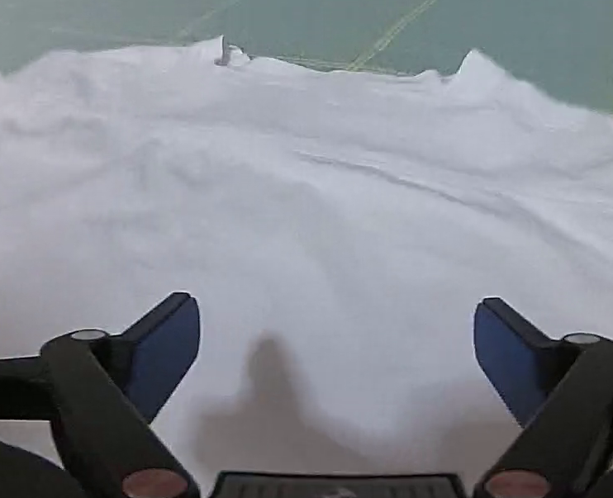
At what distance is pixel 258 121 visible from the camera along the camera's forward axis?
0.307m

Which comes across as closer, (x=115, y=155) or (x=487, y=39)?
(x=115, y=155)

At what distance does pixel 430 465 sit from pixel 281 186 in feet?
0.461

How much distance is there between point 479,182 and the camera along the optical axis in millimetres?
246

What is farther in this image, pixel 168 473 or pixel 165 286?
pixel 165 286

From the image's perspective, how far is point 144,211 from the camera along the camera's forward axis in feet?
0.897

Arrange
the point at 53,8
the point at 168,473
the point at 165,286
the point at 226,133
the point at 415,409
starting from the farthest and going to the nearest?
the point at 53,8 > the point at 226,133 > the point at 165,286 > the point at 415,409 > the point at 168,473

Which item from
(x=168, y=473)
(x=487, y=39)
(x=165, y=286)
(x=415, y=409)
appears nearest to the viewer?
(x=168, y=473)

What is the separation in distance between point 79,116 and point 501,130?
24.1cm

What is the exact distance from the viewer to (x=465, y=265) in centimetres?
21.8

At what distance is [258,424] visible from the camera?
0.191m

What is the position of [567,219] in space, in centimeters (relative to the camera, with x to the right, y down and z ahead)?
(10.0, -1.0, 22.3)

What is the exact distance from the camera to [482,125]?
0.270 meters

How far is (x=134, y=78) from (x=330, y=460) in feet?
0.921

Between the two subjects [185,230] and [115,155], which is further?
[115,155]

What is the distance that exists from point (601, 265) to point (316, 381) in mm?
109

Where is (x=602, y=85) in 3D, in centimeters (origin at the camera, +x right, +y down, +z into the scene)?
(16.9, -9.0, 31.5)

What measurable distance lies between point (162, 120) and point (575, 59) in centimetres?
24.8

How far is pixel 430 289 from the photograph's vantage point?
0.704ft

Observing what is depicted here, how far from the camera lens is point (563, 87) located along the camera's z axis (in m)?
0.318

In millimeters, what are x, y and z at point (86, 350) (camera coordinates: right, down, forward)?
(-35, 17, 93)

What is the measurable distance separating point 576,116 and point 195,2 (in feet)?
1.173

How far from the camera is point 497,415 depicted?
177 millimetres
